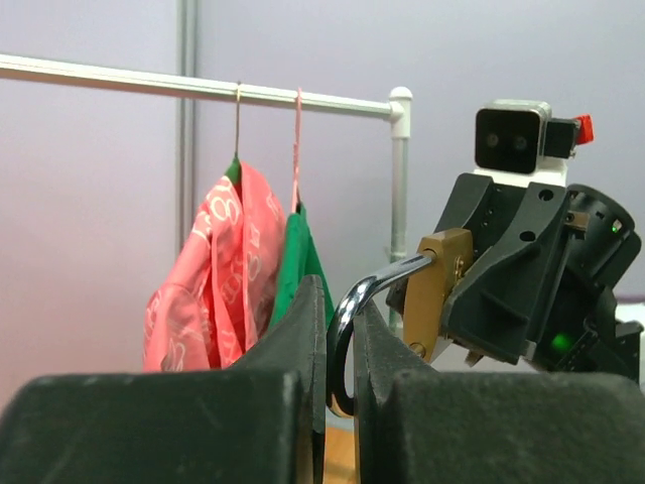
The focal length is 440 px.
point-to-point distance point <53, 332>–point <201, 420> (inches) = 41.3
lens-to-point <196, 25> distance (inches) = 34.8
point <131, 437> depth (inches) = 1.3
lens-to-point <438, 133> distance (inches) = 30.1
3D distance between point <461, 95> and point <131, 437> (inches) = 31.6
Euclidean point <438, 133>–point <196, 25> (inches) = 20.9
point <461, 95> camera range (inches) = 29.3
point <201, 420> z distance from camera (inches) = 1.3
